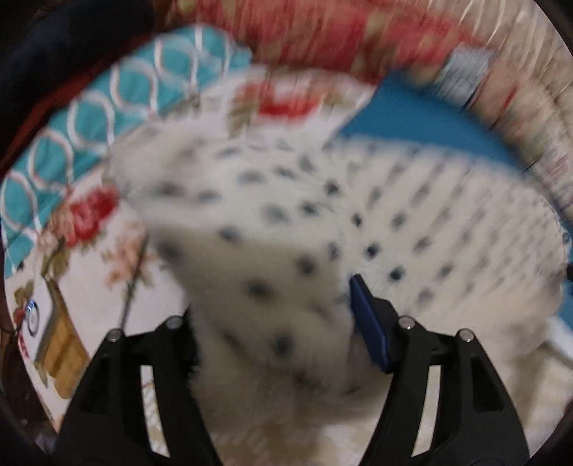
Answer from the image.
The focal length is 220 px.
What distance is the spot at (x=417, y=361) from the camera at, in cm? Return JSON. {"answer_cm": 5.5}
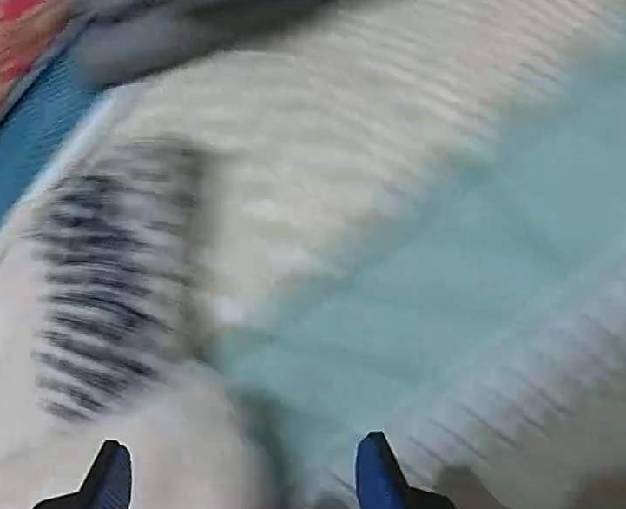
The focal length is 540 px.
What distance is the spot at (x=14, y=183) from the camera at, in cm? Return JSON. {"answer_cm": 56.5}
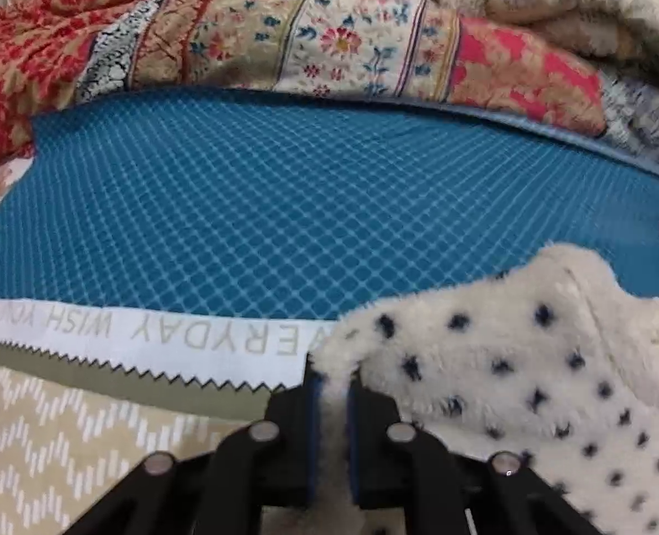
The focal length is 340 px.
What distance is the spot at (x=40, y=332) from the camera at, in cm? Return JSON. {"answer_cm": 16.9}
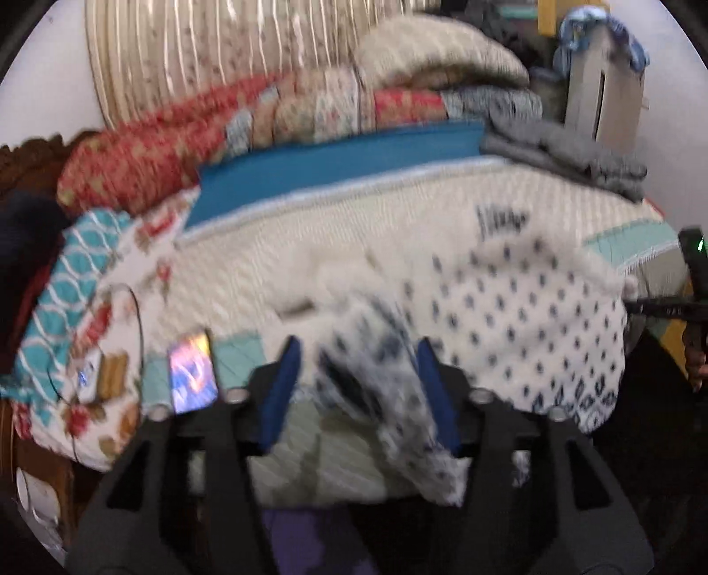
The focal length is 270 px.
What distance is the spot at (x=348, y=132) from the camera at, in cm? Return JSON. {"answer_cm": 71.7}
